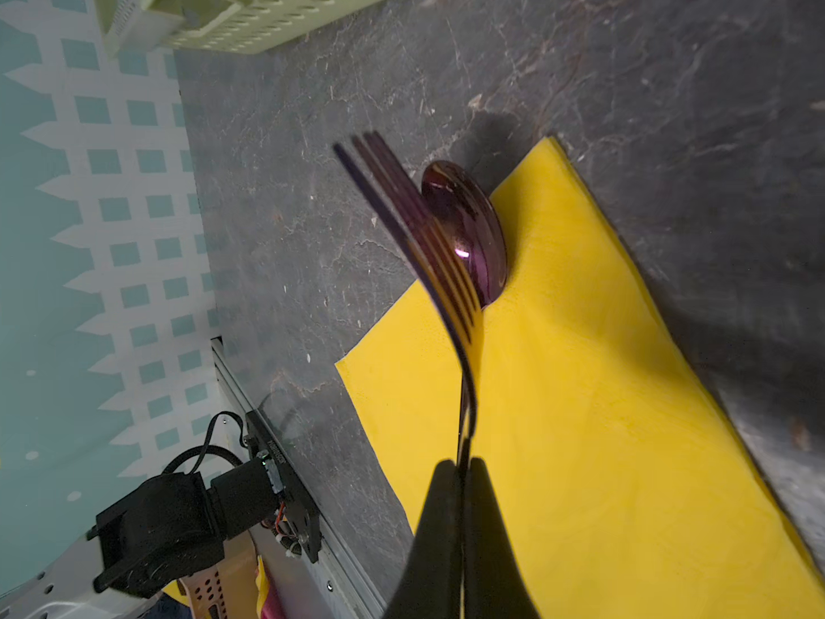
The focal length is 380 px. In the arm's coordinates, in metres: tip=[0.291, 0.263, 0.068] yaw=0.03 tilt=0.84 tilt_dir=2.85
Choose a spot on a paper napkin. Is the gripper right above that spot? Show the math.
Paper napkin: at (606, 415)
Going straight down, the gripper lands at: (572, 401)
Error right in the picture ≈ 0.012 m
Error up in the picture ≈ 0.000 m
Picture right, in the arm's axes = (cos(yaw), sin(yaw)) = (cos(0.03), sin(0.03)) = (1.000, 0.030)
Picture up, in the arm's axes = (-sin(yaw), cos(yaw)) = (-0.030, 1.000)
Move = error right · picture right + error up · picture up = 0.012 · (1.000, 0.030) + 0.000 · (-0.030, 1.000) = (0.012, 0.000) m
Target = tip + move = (0.291, 0.263) + (0.012, 0.000) = (0.303, 0.263) m
Length of the move = √(0.012² + 0.000²) = 0.012 m
Lined up (within 0.02 m)? 0.012 < 0.02, so yes
